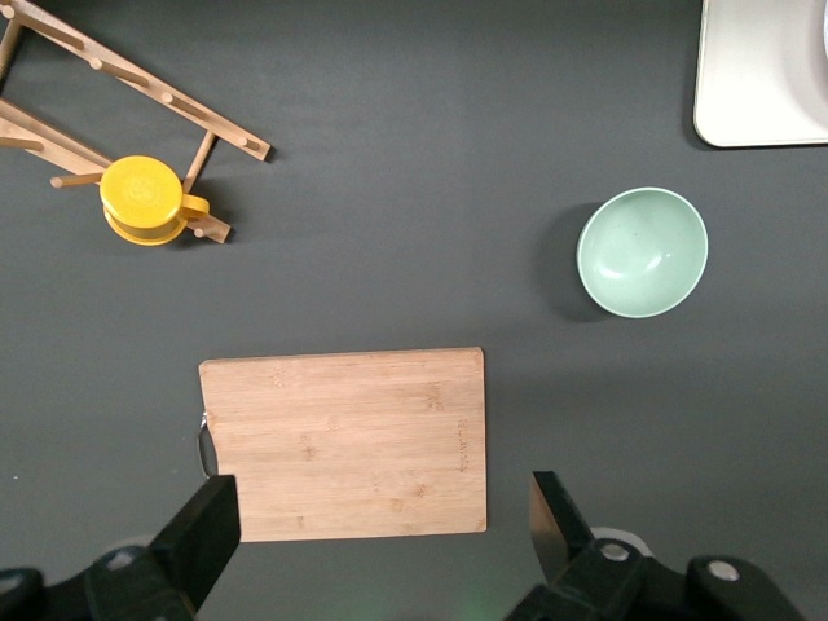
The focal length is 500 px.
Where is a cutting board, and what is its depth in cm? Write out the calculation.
Location: (340, 445)
Endpoints: (216, 451), (485, 439)
Span in the image = √((485 - 216)² + (451 - 439)²) = 269 px
True span ≈ 32.4 cm
Distance = focal length × true span / span in the image = 500 × 32.4 / 269 = 60.2 cm
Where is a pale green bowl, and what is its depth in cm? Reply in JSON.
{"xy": [642, 246], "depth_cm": 55.2}
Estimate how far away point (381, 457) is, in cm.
60.4
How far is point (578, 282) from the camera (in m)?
0.573
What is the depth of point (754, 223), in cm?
55.9
